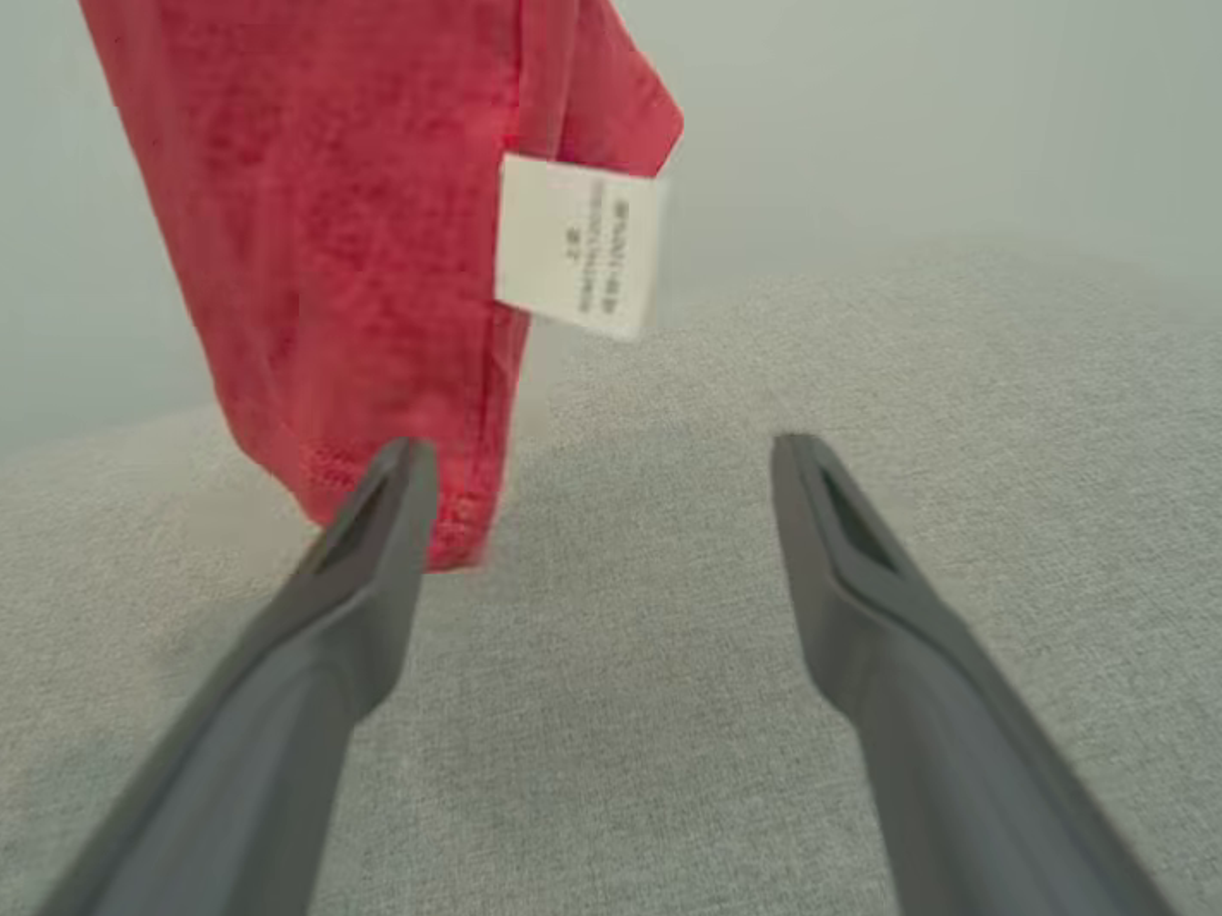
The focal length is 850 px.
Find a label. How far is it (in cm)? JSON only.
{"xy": [580, 244], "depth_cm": 14.2}
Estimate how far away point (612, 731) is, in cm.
25.5
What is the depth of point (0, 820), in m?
0.270
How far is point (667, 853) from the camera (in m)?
0.223
